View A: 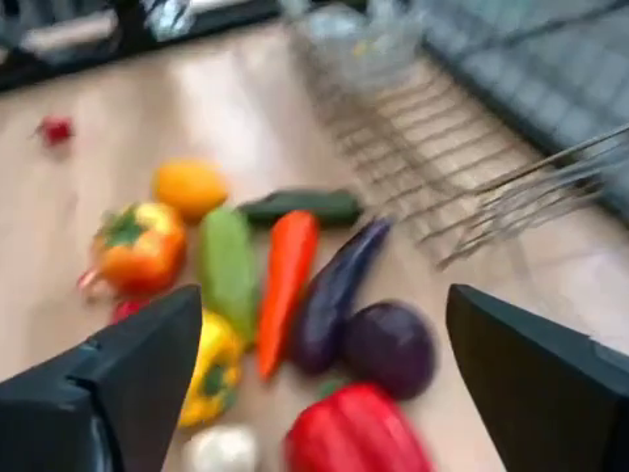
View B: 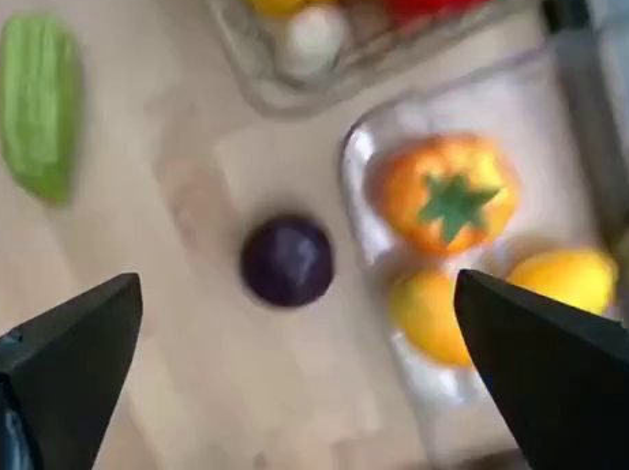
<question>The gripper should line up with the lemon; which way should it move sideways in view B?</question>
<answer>Right</answer>
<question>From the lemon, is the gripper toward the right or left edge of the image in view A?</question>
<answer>Right</answer>
